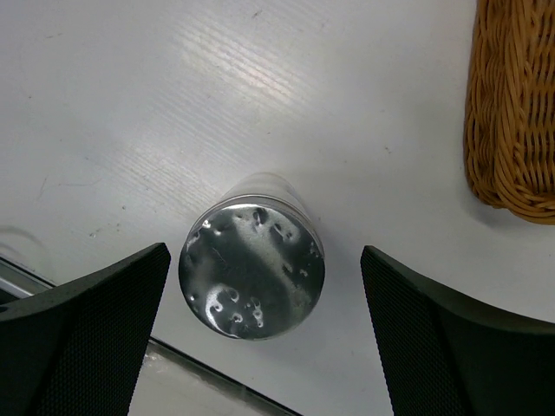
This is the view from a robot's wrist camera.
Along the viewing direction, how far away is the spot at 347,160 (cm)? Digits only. 27.0
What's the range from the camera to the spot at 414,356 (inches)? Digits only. 3.6
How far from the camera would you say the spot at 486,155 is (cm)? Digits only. 23.5
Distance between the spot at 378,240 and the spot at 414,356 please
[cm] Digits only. 19.6
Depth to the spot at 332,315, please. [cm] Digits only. 29.2
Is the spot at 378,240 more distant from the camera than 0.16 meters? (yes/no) Yes.
